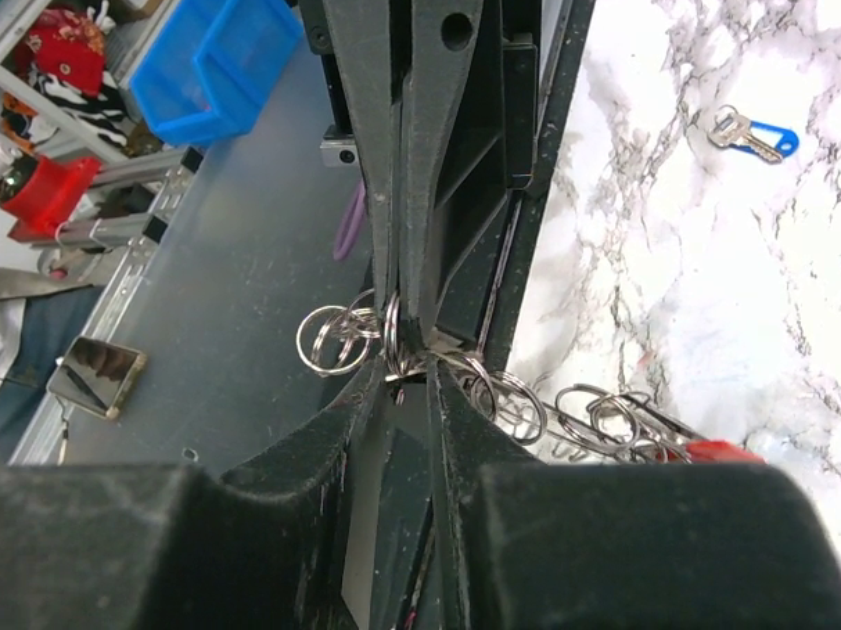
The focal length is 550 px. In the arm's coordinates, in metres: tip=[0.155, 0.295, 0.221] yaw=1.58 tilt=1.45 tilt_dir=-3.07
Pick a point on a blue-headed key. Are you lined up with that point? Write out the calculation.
Blue-headed key: at (755, 135)
Going straight down, the gripper lands at: (593, 510)
Offset right in the picture ≈ 0.149 m
Offset up in the picture ≈ 0.221 m
Picture right, in the arm's axes = (cos(yaw), sin(yaw)) = (cos(1.58), sin(1.58)) = (-0.009, 1.000)
Picture up, in the arm's axes = (-sin(yaw), cos(yaw)) = (-1.000, -0.009)
Move = offset right × picture right + offset up × picture up = 0.149 × (-0.009, 1.000) + 0.221 × (-1.000, -0.009) = (-0.222, 0.147) m
New position = tip + move = (0.155, 0.295) + (-0.222, 0.147) = (-0.067, 0.442) m
Length of the move = √((-0.222)² + 0.147²) = 0.266 m
Lined up (within 0.02 m)? 0.266 ≥ 0.02, so no
